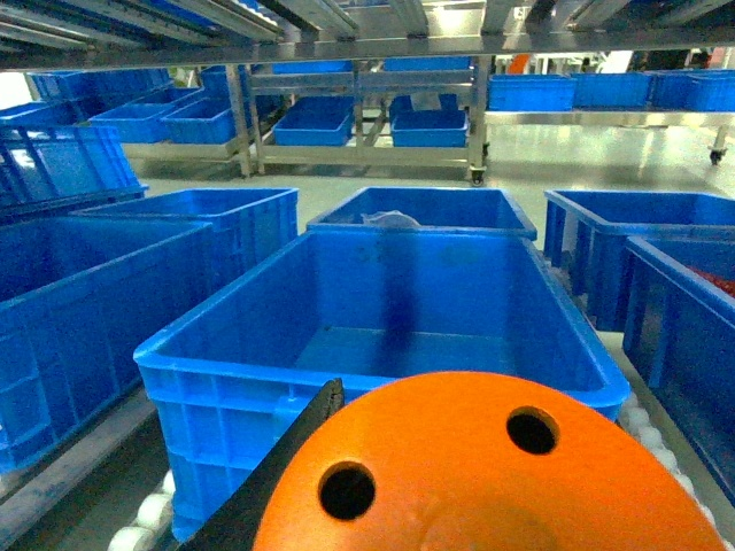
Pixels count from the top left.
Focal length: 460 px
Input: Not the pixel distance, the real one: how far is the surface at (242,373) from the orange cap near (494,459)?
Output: 24.8 centimetres.
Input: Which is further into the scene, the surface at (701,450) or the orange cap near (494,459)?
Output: The surface at (701,450).
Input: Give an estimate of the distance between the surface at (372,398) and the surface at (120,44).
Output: 126.4 centimetres.
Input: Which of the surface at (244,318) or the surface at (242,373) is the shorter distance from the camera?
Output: The surface at (242,373).
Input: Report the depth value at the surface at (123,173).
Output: 117.4 centimetres.
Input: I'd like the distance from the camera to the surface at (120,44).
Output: 104.3 centimetres.
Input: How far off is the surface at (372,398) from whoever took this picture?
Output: 8.1 centimetres.
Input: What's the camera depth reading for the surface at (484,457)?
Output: 6.6 centimetres.
